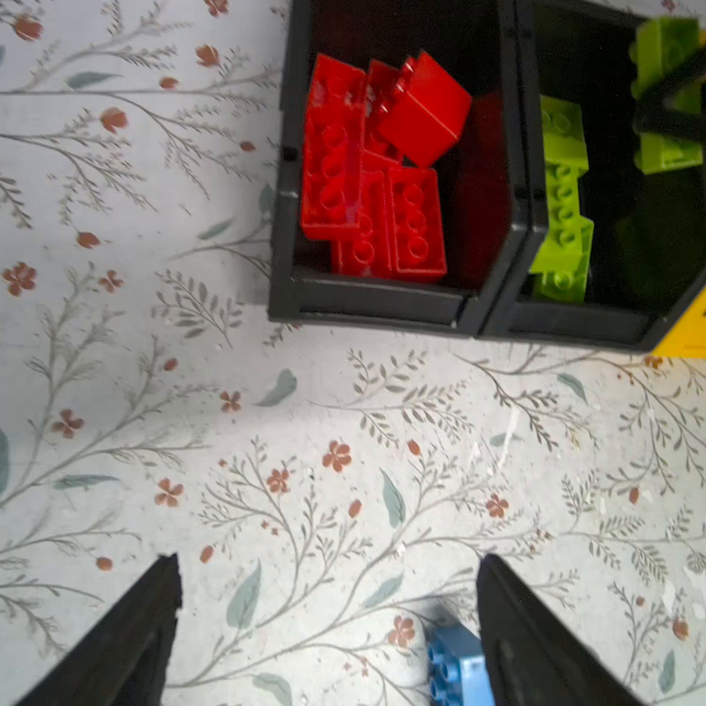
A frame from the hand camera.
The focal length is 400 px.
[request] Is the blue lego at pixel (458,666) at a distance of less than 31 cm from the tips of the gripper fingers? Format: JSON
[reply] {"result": true}
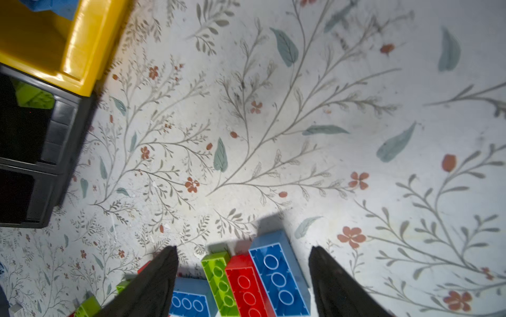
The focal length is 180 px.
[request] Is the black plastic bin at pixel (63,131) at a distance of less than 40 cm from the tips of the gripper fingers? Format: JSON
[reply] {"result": true}
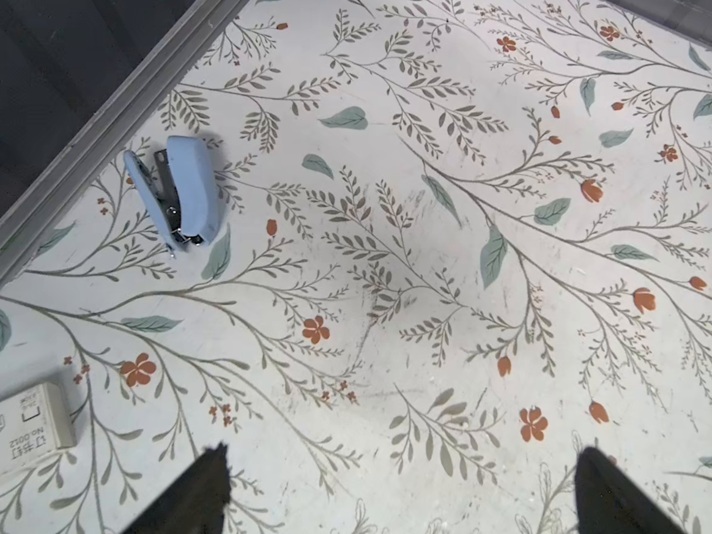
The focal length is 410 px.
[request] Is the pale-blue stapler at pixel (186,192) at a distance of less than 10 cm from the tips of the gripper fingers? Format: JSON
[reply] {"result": false}
